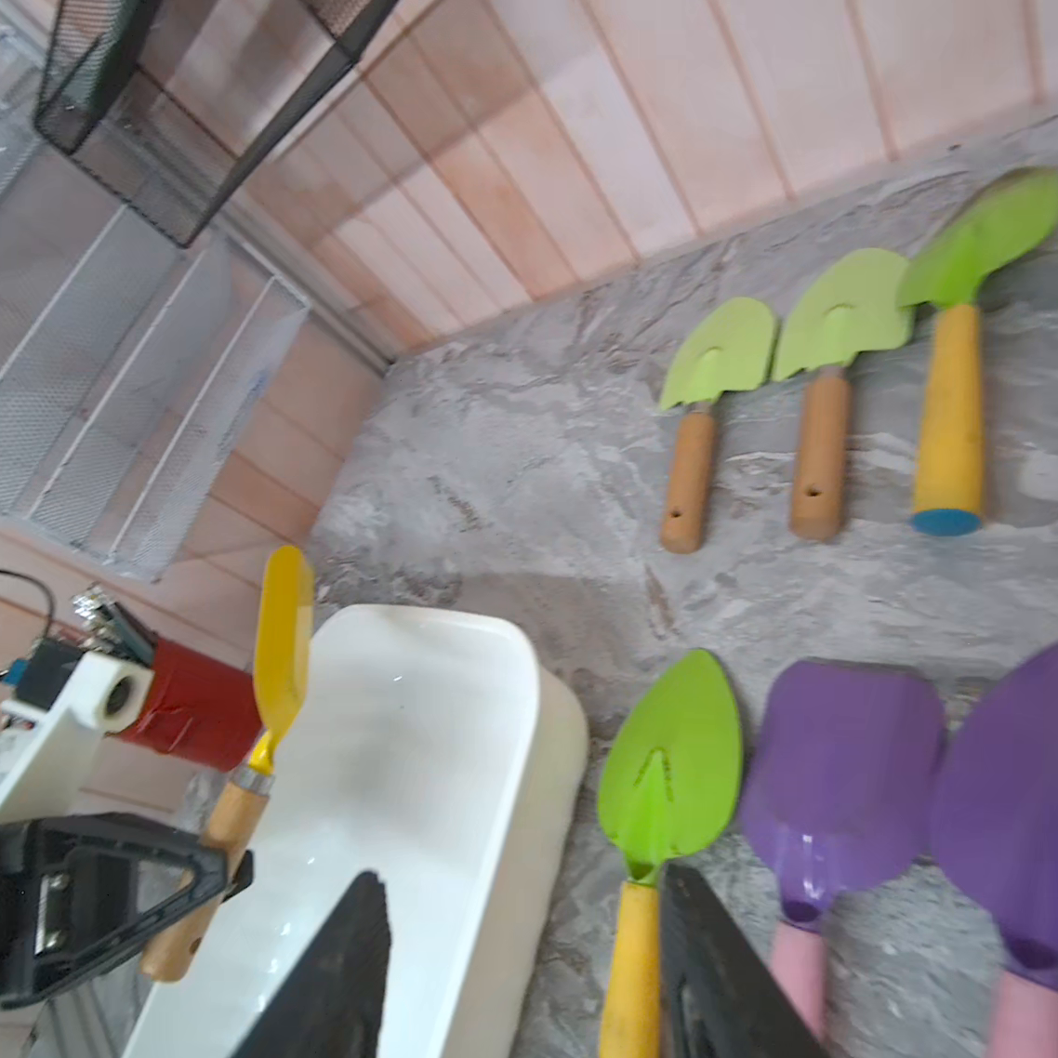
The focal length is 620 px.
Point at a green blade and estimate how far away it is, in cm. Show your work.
Pixel: (669, 784)
Edge pixels: (599, 815), (739, 721)
Span in the image = √((739 - 599)² + (815 - 721)²) = 169 px
Physical span ≈ 7.9 cm
Distance from the camera = focal length · physical span / span in the image = 620 · 7.9 / 169 = 29.0 cm
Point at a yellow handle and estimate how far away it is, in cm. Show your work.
Pixel: (948, 470)
Edge pixels: (946, 535), (954, 306)
Span in the image = √((954 - 946)² + (535 - 306)²) = 229 px
Physical span ≈ 10.2 cm
Distance from the camera = focal length · physical span / span in the image = 620 · 10.2 / 229 = 27.6 cm
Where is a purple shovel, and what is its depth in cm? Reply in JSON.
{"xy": [837, 792], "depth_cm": 23.9}
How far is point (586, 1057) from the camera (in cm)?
27.8
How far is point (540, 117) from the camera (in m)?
0.50
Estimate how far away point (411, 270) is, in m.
0.71
